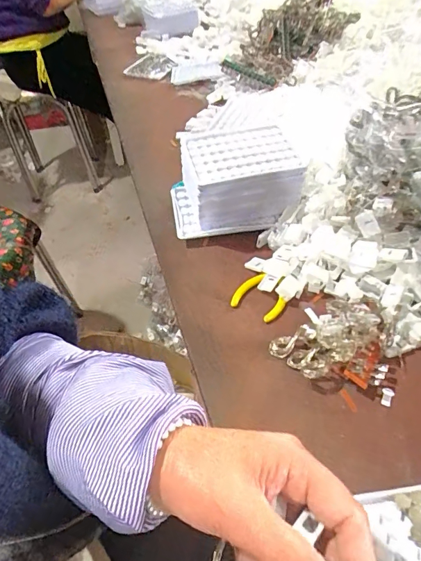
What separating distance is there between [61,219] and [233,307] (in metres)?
1.63

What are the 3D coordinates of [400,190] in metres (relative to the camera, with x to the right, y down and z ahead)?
(0.200, -0.095, 0.426)

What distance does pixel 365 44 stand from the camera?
74.3cm

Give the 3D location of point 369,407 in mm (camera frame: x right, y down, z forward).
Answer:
(139, 111, 354)

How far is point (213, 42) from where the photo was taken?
3.328ft

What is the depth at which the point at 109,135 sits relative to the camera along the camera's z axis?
6.733ft

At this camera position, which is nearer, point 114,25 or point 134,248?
point 114,25

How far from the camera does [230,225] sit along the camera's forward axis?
1.618ft

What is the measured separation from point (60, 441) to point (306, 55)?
32.93 inches

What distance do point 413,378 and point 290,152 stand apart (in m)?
0.28

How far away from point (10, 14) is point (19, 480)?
169.7cm

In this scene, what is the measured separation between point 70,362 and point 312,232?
302mm

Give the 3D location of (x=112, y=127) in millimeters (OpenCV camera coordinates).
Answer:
(-481, -755, 1992)

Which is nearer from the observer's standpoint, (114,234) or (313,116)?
(313,116)

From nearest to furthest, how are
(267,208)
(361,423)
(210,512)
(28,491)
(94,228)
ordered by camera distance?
(210,512) → (28,491) → (361,423) → (267,208) → (94,228)

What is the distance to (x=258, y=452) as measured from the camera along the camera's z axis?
22.6 cm

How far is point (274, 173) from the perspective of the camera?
448mm

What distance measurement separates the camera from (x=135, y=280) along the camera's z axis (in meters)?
1.48

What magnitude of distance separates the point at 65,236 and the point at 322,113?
135.9cm

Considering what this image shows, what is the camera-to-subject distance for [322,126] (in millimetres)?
762

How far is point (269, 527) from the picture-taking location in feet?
0.65

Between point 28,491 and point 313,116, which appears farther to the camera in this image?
point 313,116

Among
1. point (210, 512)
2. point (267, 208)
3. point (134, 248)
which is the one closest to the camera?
point (210, 512)
